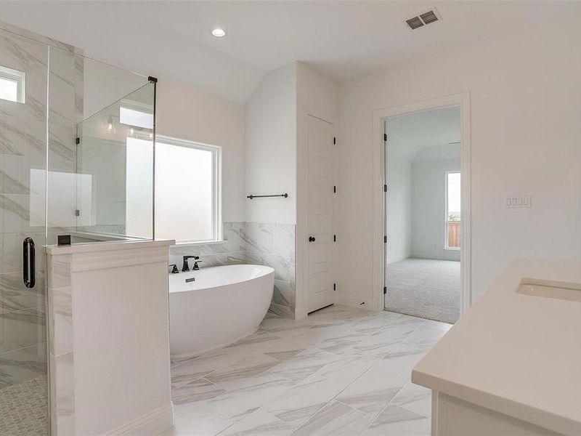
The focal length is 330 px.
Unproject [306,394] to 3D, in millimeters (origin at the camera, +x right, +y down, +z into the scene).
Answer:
(98, 1118, 2067)

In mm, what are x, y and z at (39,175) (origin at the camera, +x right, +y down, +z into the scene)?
(-1831, -310, 2360)

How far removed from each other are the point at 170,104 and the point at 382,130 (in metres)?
2.35

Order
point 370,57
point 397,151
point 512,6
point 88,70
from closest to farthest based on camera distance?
point 88,70 < point 512,6 < point 370,57 < point 397,151

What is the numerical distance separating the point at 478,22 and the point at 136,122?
291 centimetres

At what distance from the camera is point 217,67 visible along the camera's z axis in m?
3.41

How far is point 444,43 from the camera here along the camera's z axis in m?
3.18

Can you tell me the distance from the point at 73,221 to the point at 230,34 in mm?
2097

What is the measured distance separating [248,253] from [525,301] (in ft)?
10.7

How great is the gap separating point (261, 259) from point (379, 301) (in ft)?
4.79

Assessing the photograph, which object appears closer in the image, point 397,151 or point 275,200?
point 275,200

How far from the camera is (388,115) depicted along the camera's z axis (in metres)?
3.70

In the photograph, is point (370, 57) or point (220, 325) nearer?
point (220, 325)

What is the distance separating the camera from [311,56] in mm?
3395

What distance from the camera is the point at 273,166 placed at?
12.2ft

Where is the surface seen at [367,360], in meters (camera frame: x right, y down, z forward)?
(0.60, 1.11, 2.53)

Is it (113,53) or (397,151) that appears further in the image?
(397,151)

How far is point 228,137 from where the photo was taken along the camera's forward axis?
387 centimetres

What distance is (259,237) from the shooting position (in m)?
3.87

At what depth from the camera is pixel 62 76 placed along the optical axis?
2.48m

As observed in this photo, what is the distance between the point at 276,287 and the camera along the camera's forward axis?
368 cm

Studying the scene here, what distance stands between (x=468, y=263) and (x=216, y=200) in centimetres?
276

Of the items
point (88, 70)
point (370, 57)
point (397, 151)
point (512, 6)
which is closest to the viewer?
point (88, 70)
